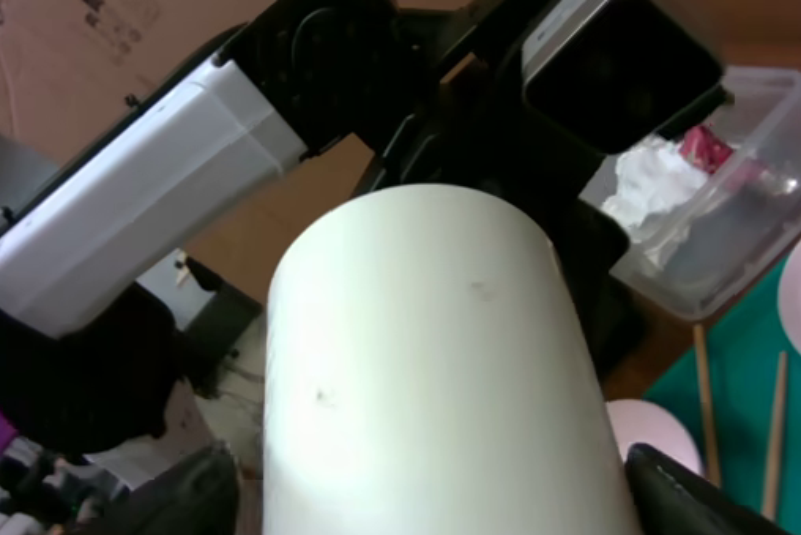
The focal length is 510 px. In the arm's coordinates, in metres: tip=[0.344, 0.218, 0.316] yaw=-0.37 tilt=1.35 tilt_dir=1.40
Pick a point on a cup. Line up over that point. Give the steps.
Cup: pixel (432, 393)
Going straight down, the gripper lands at: (426, 469)
Gap right in the image ≈ 0.016 m
Gap up in the image ≈ 0.000 m
Image right, in the arm's axes = (cos(yaw), sin(yaw)) = (cos(-0.37), sin(-0.37)) = (0.932, -0.362)
Image up, in the arm's axes = (-sin(yaw), cos(yaw)) = (0.362, 0.932)
Move = gap right × image right + gap up × image up = 0.016 × (0.932, -0.362) + 0.000 × (0.362, 0.932) = (0.015, -0.006) m
New position = tip + move = (0.344, 0.218) + (0.015, -0.006) = (0.359, 0.212) m
Length of the move = √(0.015² + (-0.006)²) = 0.016 m
Lined up already (within 0.02 m)? 0.016 < 0.02, so yes
